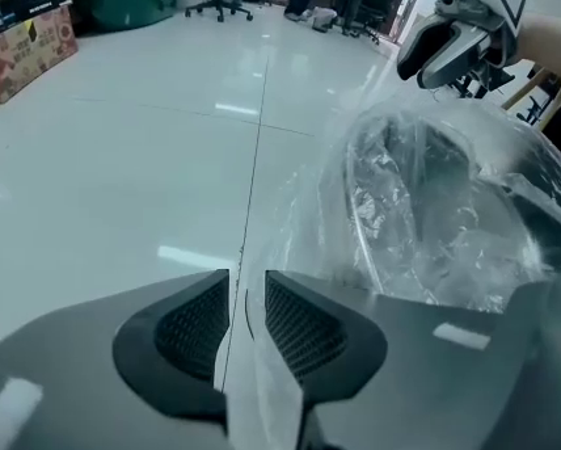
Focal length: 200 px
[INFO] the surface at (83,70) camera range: 43.5 centimetres
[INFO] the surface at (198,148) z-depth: 44.4 centimetres
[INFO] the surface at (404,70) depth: 18.0 centimetres
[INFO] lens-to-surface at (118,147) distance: 37.0 centimetres
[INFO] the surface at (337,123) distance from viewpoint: 66.7 centimetres
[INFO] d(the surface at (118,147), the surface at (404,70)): 60.4 centimetres
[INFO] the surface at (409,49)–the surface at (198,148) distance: 47.2 centimetres
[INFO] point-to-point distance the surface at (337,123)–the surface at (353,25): 328.1 centimetres
